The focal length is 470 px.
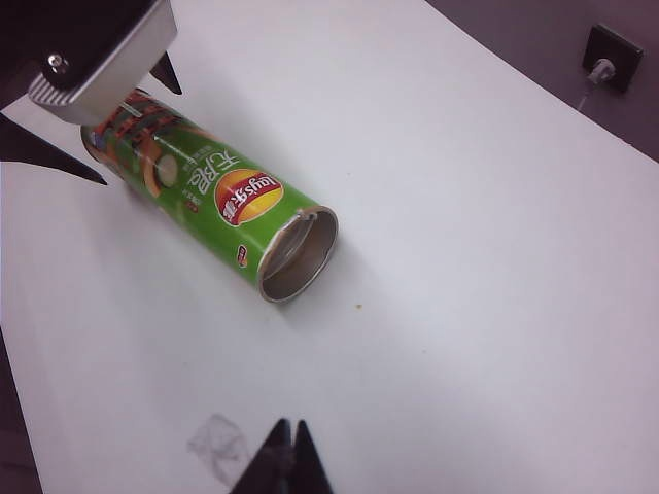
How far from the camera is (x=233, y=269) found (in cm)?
28.6

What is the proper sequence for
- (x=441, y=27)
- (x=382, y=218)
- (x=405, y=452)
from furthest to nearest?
(x=441, y=27), (x=382, y=218), (x=405, y=452)

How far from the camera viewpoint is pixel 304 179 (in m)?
0.38

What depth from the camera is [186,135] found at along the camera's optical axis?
1.062 feet

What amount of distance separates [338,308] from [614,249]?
18.1 centimetres

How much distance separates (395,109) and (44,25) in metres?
0.26

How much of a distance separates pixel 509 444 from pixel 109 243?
328mm

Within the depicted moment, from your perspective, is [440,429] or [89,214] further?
[89,214]

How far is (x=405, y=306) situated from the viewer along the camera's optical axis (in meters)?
0.31

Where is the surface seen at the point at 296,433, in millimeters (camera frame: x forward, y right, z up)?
(289, -24, -116)

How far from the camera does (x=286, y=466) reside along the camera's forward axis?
85 mm

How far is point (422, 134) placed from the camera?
14.64 inches

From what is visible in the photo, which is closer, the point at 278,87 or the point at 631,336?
the point at 631,336

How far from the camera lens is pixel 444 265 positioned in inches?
12.57

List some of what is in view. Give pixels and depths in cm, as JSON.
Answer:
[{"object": "black socket", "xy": [610, 53], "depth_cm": 75.3}, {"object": "tub", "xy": [221, 197], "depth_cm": 28.8}, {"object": "tiny crumb", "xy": [423, 352], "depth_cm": 29.5}, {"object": "desk", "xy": [494, 258], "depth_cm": 31.4}]

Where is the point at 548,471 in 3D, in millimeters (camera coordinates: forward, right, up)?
(254, 115, -122)

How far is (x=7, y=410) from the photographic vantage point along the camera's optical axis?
33.1cm

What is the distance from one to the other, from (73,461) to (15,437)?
50mm
